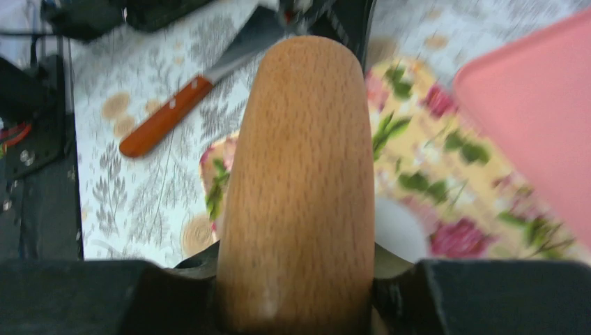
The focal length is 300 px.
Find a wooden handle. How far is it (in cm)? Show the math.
Location: (146, 136)
Endpoints: (125, 155), (209, 81)
Span in pixels = √((209 - 125)² + (155 - 81)²) = 112 px
Actual span ≈ 11.2 cm
Distance from the camera = focal length · actual span / span in pixels = 300 · 11.2 / 112 = 30.0 cm
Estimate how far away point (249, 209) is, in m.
0.062
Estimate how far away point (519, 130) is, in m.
0.227
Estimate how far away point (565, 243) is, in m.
0.187
